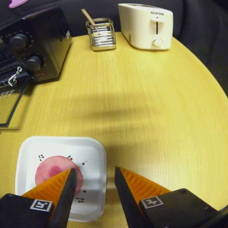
**Question:** Can you tell how far the point at (39, 70) is from the camera? Reply in plain English.
**Answer:** Depth: 23.2 cm.

**Question:** The pink food round near (52, 168) nearer to the lens than the holder near (102, 34)?
**Answer:** Yes

**Question:** Need depth of the toaster oven near (17, 59) from the camera. Reply in plain English.
**Answer:** Maybe 18.3 cm.

**Question:** How far does the camera sit from the counter near (153, 100)? Reply in plain English.
**Answer:** It's about 24.6 cm away.

**Question:** dist the pink food round near (52, 168) to the white plate near (91, 150)? Reply in plain English.
**Answer:** Straight line: 7.0 cm.

**Question:** From where this photo was taken, how far away is the white plate near (91, 150)? Reply in plain English.
**Answer:** It's about 19.0 cm away.

**Question:** What depth does the camera see the point at (193, 81) at? Reply in plain English.
**Answer:** Estimated at 27.4 cm.

**Question:** What's the depth to the point at (79, 34)? Reply in plain English.
**Answer:** The depth is 45.4 cm.

